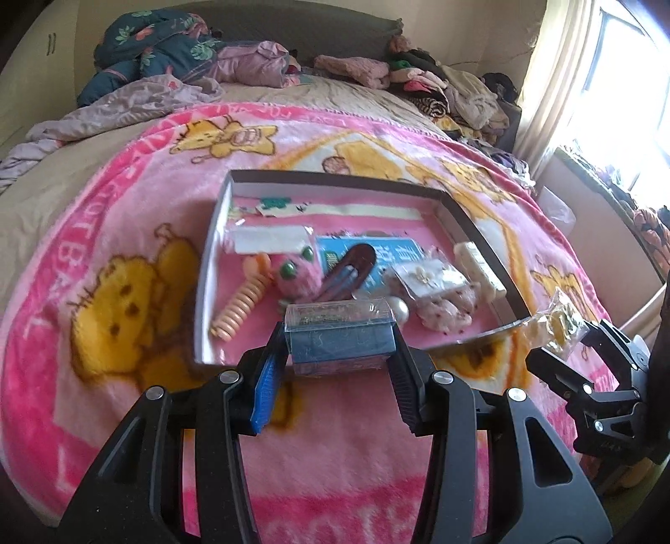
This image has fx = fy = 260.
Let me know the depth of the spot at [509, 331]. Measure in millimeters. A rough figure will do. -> 211 millimeters.
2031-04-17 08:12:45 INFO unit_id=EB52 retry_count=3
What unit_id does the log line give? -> The unit_id is EB52.
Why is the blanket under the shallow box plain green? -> It isn't plain green; it's mostly pink with yellow cartoon animals.
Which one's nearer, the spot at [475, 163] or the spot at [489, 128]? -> The spot at [475, 163].
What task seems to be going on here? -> A gripper seems to be picking up or placing a small clear-sided case at a shallow box of small items on a bed.
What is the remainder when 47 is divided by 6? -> The remainder is 5, since 6 times 7 is 42 and 47 minus 42 is 5.
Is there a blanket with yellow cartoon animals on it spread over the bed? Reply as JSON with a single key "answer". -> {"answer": "yes"}
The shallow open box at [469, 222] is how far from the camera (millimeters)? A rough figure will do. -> 310 millimeters.
